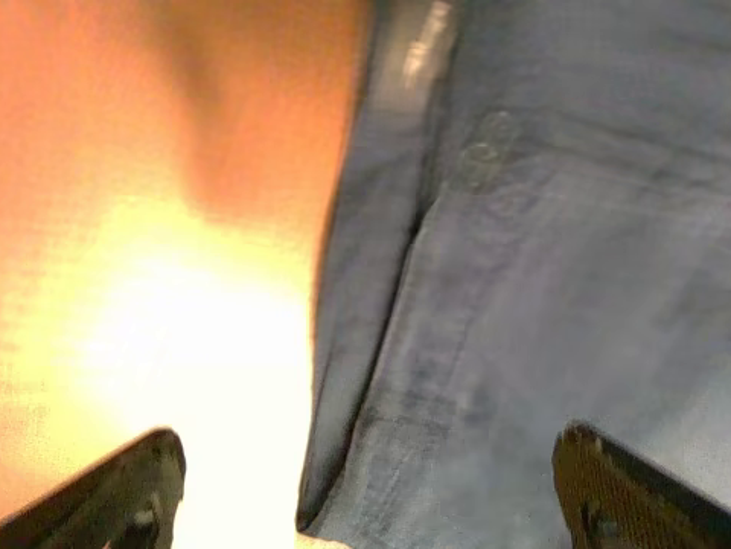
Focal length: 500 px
<question>how far away is the cloth near (588,264) from the camera in this shot</question>
<answer>~9.3 in</answer>
<question>Would you say the cloth near (588,264) is left or right of the gripper?</question>
<answer>right</answer>
